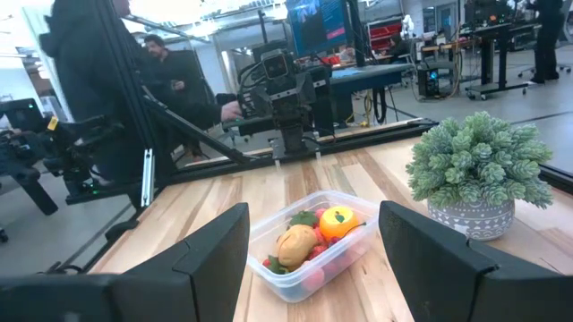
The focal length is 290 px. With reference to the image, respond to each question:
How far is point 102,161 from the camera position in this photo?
0.86 meters

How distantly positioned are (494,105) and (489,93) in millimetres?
606

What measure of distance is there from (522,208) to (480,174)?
157 millimetres

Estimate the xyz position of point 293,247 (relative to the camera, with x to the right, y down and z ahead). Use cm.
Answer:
(0.6, 9.7, 33.5)

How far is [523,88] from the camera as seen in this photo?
4.46 metres

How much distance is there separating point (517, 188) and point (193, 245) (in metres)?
0.33

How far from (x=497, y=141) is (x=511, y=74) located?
19.543ft

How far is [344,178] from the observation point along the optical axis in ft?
1.99

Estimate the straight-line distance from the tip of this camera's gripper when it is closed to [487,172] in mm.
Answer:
269

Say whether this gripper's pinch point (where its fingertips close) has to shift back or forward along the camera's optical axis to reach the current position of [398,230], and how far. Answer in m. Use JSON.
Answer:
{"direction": "back", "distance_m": 0.019}

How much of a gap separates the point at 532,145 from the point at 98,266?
2.025ft

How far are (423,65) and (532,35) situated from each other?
1.79 m

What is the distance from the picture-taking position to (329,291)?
0.33 metres

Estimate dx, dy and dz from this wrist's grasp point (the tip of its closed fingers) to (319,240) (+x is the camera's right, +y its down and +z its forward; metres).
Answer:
(0.028, 0.077, 0.253)

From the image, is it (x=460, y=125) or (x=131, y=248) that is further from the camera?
(x=131, y=248)

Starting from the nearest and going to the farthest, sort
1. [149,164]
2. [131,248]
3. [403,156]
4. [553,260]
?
[553,260]
[131,248]
[403,156]
[149,164]

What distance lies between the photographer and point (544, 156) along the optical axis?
11.90 inches

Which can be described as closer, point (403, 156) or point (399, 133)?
point (403, 156)

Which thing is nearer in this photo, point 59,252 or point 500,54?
point 59,252

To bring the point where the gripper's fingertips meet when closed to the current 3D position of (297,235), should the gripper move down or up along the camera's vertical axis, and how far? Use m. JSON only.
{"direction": "down", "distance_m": 0.067}

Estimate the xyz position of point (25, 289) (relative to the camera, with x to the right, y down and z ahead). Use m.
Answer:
(-0.032, 0.015, 0.035)

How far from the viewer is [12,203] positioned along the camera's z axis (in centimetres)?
374.3

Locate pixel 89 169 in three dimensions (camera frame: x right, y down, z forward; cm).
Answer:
(-54.6, 1.8, 79.5)

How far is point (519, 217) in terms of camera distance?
37.4cm

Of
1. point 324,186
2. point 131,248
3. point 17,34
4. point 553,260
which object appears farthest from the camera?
point 17,34

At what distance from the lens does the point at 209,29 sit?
4.49 metres

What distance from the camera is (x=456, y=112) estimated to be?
4020 mm
